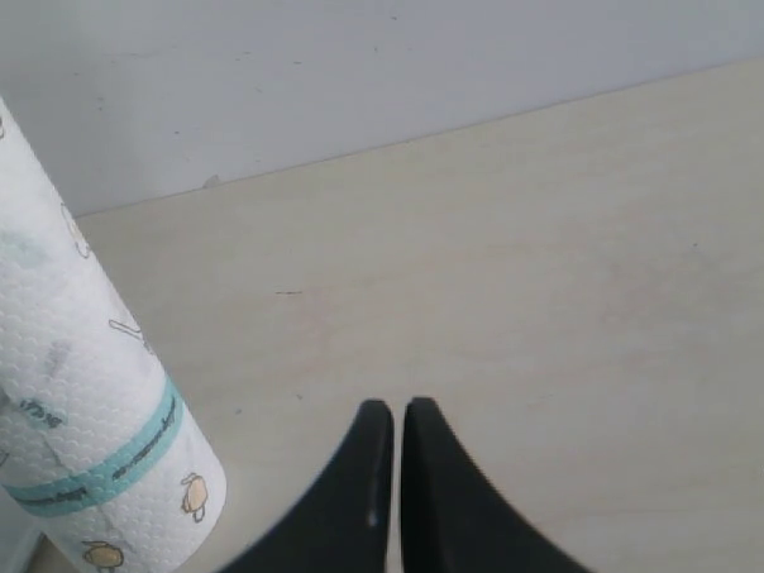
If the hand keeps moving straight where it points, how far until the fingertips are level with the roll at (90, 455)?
about 12.2 centimetres
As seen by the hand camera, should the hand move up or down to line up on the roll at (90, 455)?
down
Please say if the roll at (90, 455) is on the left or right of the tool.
left
